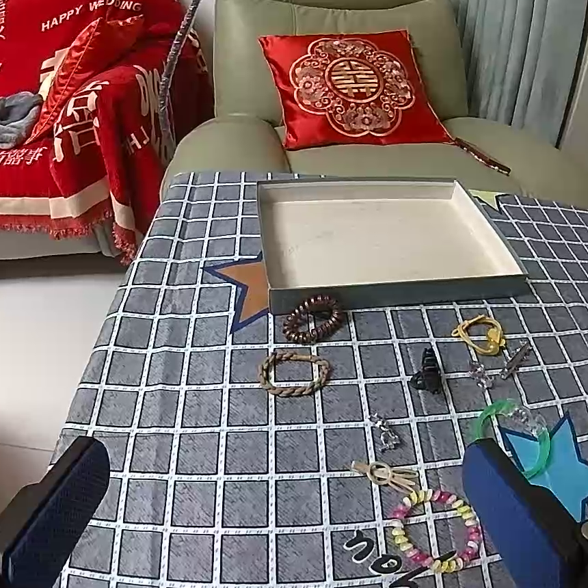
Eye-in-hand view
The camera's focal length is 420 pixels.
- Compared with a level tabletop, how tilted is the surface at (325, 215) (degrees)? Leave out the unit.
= 2
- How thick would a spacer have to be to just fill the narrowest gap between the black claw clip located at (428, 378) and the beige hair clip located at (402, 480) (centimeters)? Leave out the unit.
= 7.2
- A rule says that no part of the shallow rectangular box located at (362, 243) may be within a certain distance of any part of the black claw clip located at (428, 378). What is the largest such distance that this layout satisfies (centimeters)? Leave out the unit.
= 7.2
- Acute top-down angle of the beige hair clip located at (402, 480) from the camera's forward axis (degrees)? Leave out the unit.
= 72
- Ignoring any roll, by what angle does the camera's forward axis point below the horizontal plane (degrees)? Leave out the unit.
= 45
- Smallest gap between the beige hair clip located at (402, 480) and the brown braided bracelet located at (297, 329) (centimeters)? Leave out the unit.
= 12.7
